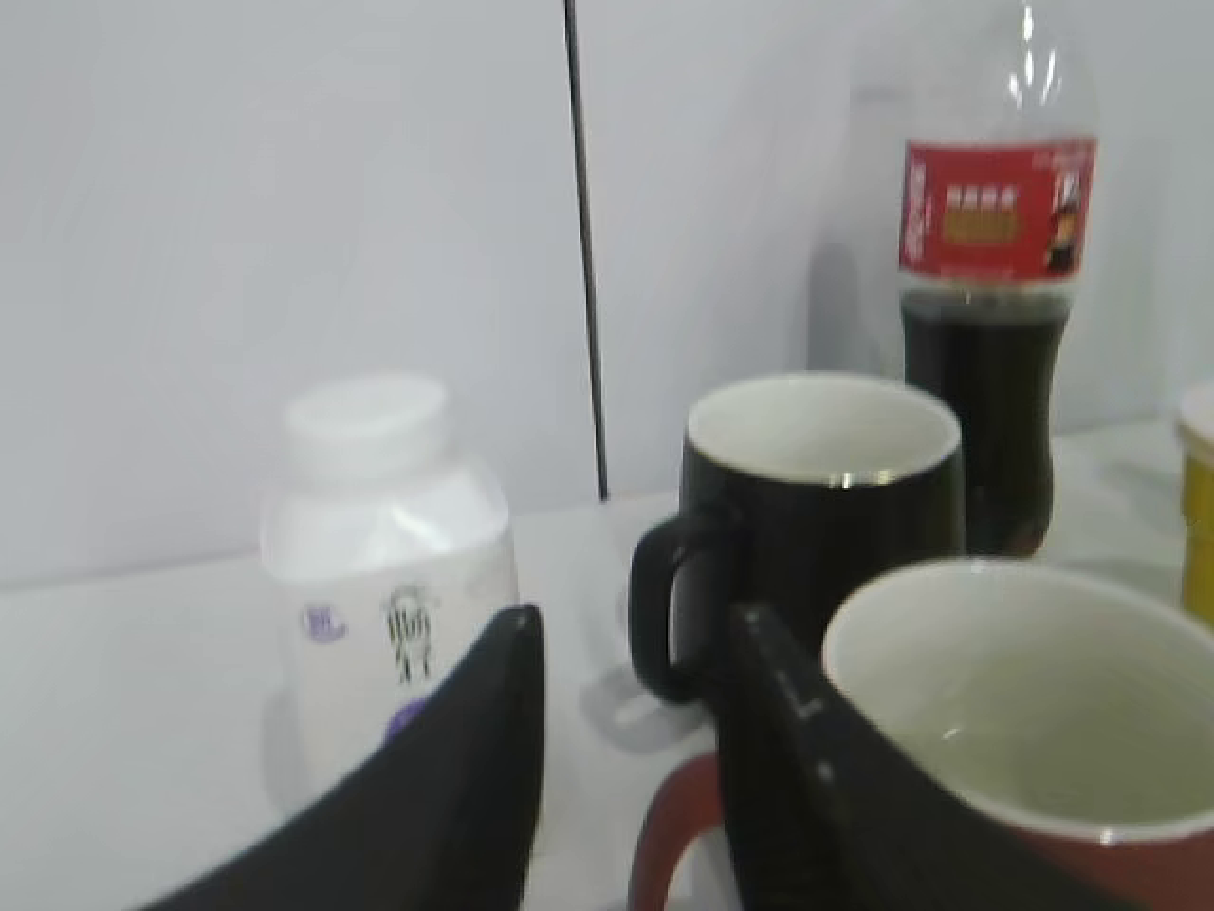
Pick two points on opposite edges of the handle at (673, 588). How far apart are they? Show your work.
True span ≈ 5.0 cm
Endpoints: (651, 690), (689, 516)
Span in the image = sqrt((689 - 651)^2 + (690 - 516)^2) = 178 px
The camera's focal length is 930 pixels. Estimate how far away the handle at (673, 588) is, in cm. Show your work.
Distance = focal length * true span / span in the image = 930 * 5.0 / 178 = 26.1 cm
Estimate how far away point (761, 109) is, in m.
0.390
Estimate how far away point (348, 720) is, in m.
0.213
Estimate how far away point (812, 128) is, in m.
0.397
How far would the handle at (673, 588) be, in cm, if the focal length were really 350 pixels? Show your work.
Distance = focal length * true span / span in the image = 350 * 5.0 / 178 = 9.8 cm
